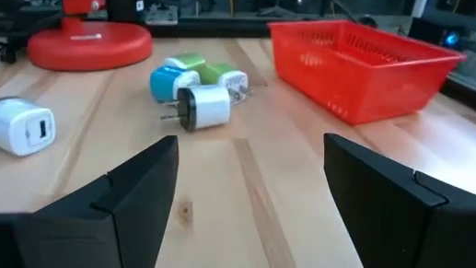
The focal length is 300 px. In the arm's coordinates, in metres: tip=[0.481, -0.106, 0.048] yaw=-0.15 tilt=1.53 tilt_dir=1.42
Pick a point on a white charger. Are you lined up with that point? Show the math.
White charger: pixel (18, 124)
Where the gripper would land, going straight down: (249, 267)
Offset right in the picture ≈ -0.139 m
Offset up in the picture ≈ 0.069 m
Picture right, in the arm's axes = (cos(yaw), sin(yaw)) = (cos(-0.15), sin(-0.15)) = (0.989, -0.149)
Picture up, in the arm's axes = (-sin(yaw), cos(yaw)) = (0.149, 0.989)
Move = offset right · picture right + offset up · picture up = -0.139 · (0.989, -0.149) + 0.069 · (0.149, 0.989) = (-0.127, 0.089) m
Goal = tip + move = (0.481, -0.106) + (-0.127, 0.089) = (0.354, -0.017) m
Length of the move = √((-0.127)² + 0.089²) = 0.155 m
Lined up (within 0.02 m)? 0.155 ≥ 0.02, so no
